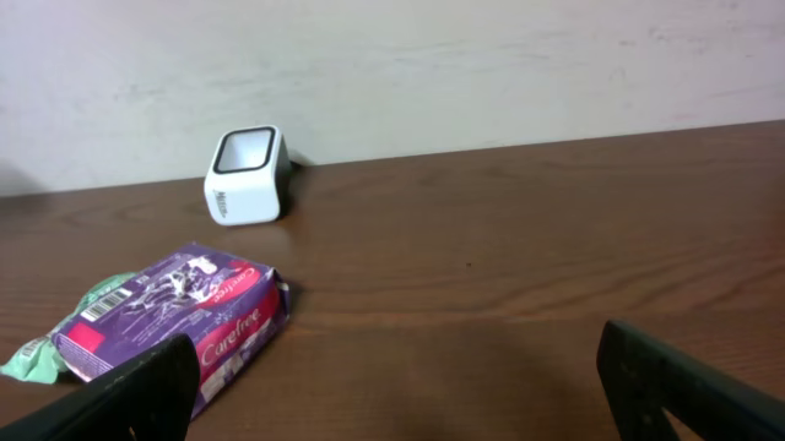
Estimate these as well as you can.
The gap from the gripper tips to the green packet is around 35 cm.
